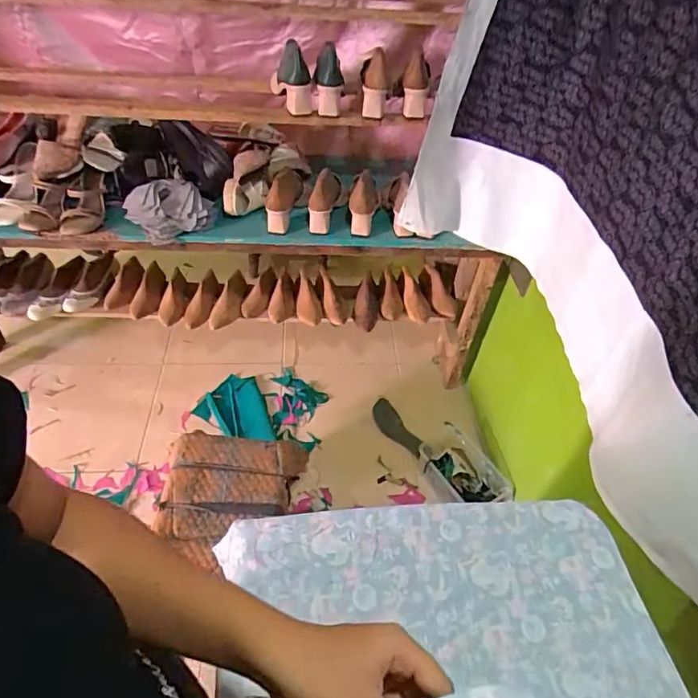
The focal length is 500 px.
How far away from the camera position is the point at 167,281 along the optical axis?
65.38 inches

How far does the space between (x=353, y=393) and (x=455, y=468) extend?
414 millimetres

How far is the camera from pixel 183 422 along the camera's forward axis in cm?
157.2

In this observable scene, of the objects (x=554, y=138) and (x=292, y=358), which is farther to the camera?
(x=292, y=358)

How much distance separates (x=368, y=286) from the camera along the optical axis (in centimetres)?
165.7

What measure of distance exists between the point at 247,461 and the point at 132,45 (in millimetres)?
1117

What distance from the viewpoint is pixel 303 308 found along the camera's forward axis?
1.56 meters

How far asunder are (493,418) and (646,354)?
921 mm

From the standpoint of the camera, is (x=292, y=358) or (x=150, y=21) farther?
(x=292, y=358)

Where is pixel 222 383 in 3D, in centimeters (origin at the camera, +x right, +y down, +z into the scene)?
(-42.6, 11.4, 168.1)

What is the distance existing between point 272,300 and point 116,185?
0.56 m

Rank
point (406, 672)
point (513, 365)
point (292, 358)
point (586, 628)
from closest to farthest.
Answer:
point (406, 672) < point (586, 628) < point (513, 365) < point (292, 358)

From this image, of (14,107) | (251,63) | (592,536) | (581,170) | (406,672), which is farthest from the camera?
(251,63)

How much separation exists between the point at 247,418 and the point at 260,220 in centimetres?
66.7

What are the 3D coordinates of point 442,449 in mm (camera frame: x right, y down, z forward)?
(278, 298, 1502)

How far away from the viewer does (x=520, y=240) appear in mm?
1189

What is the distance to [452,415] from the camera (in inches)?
63.16

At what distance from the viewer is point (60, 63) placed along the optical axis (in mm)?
1319

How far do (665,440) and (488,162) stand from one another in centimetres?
71.8

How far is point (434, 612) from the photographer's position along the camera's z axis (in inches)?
21.92

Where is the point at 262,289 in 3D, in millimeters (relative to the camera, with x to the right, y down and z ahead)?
(-285, -196, 1634)

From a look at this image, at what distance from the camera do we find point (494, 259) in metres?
1.38

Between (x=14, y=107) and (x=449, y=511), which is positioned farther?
(x=14, y=107)
